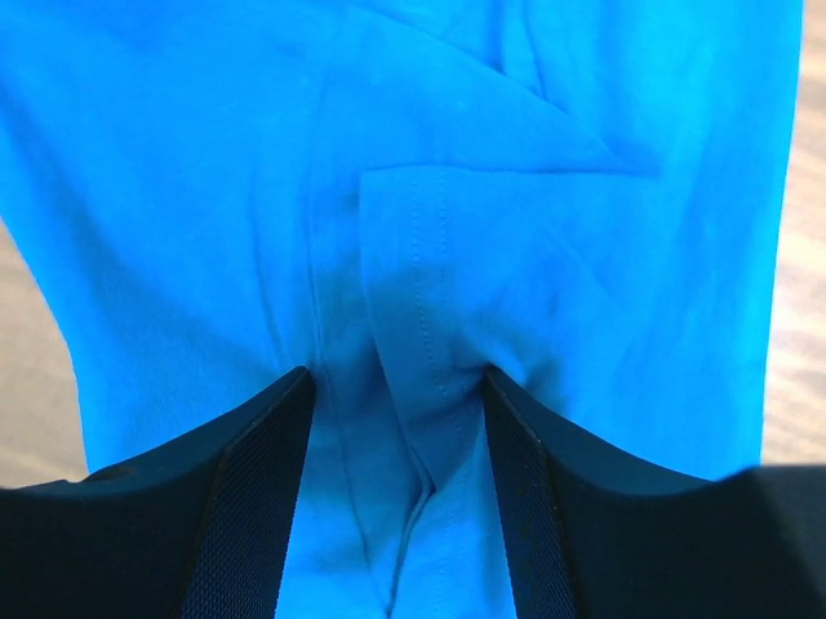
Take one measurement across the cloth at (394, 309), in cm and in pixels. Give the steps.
Physical size ≈ 20.7 cm
Edge pixels: (52, 309), (769, 309)
Apparent size = 769 − 52 = 717 px
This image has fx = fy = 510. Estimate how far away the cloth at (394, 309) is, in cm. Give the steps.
Depth = focal length × physical size ÷ apparent size = 510 × 20.7 ÷ 717 = 14.7 cm
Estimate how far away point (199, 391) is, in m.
0.148
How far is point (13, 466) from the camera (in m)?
0.164
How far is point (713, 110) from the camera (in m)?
0.131
